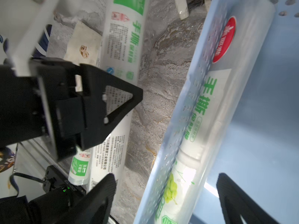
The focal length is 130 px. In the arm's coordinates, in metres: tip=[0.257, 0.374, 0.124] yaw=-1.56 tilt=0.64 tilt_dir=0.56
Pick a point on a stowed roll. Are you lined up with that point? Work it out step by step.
Stowed roll: at (207, 97)
Spot straight below the gripper: (188, 156)
Offset right in the picture ≈ 0.024 m
Offset up in the picture ≈ 0.070 m
Picture right, in the arm's axes = (cos(yaw), sin(yaw)) = (cos(-1.56), sin(-1.56)) = (0.011, -1.000)
Picture up, in the arm's axes = (-sin(yaw), cos(yaw)) = (1.000, 0.011)
Move = offset right × picture right + offset up × picture up = 0.024 × (0.011, -1.000) + 0.070 × (1.000, 0.011) = (0.070, -0.023) m
New position = tip + move = (0.257, 0.374) + (0.070, -0.023) = (0.327, 0.351) m
Distance to move = √(0.070² + (-0.023)²) = 0.074 m
Lined up (within 0.02 m)? 0.074 ≥ 0.02, so no
